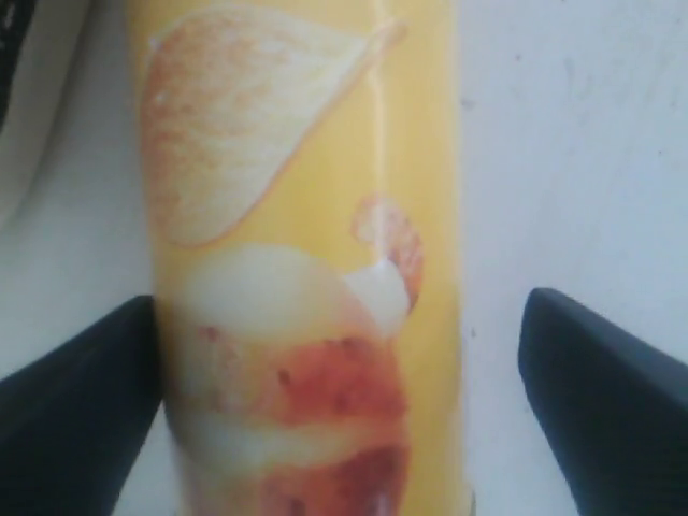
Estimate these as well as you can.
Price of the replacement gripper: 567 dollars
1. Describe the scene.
A yellow cylindrical container printed with pictures of food stands out against a pale, bluish-white surface. Two dark, blurry gripper fingers reach in from the lower left and lower right. Part of a dark object with a pale rim shows in the upper left corner.
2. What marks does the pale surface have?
It has a few small dark specks and faint smudges.
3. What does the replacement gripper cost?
567 dollars
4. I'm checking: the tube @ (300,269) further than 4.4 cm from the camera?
Yes
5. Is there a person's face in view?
No, there is no face in view.
